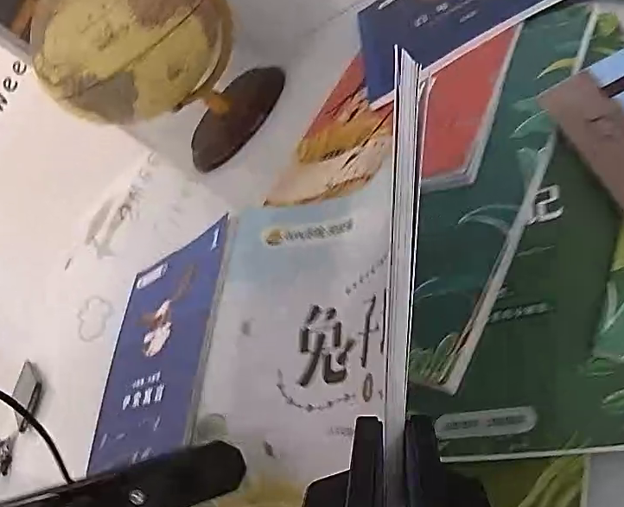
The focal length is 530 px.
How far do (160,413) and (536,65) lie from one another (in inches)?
13.21

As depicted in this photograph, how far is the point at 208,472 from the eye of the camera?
189 mm

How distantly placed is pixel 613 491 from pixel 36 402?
694 millimetres

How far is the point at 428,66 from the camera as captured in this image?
31.1cm

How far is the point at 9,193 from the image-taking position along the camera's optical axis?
1.624 m

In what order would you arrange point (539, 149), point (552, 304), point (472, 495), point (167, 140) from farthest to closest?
point (167, 140) → point (539, 149) → point (552, 304) → point (472, 495)

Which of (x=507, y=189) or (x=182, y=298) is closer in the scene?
(x=507, y=189)

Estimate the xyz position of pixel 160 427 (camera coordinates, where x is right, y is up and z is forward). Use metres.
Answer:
(-0.112, -0.123, 0.361)

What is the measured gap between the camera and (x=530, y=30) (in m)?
0.267

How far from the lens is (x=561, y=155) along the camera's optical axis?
0.209m

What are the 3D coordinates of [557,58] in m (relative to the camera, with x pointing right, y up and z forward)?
(0.122, 0.103, 0.240)

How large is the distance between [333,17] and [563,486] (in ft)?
1.716

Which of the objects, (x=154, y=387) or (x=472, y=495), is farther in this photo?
(x=154, y=387)

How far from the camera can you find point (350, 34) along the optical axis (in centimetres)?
48.6

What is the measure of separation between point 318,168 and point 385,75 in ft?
0.259

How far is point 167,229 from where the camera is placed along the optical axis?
1.798 feet

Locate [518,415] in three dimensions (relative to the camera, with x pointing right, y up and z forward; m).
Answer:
(0.069, -0.055, 0.164)

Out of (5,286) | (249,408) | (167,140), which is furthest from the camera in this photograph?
(5,286)

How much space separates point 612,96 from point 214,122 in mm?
436

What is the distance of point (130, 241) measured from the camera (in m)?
0.626

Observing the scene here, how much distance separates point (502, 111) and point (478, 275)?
0.310 feet

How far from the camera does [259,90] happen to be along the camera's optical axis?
52.5 centimetres

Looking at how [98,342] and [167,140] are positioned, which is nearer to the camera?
[98,342]
